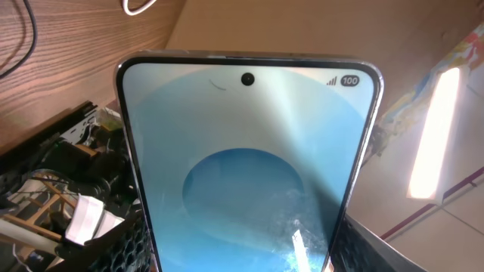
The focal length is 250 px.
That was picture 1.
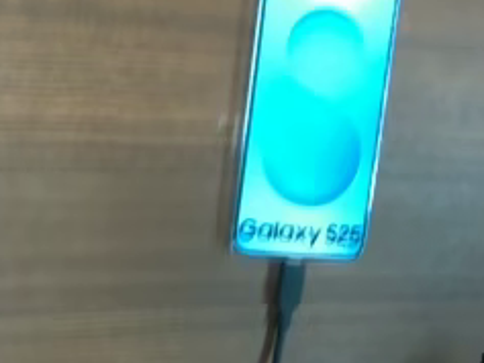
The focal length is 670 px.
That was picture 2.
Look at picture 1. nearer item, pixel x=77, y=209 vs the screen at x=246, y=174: The screen at x=246, y=174.
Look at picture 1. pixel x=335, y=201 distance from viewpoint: 8.3 cm.
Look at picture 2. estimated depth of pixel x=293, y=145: 31.7 cm.
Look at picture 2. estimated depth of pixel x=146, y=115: 29.7 cm.
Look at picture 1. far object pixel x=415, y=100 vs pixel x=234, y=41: Pixel x=415, y=100.
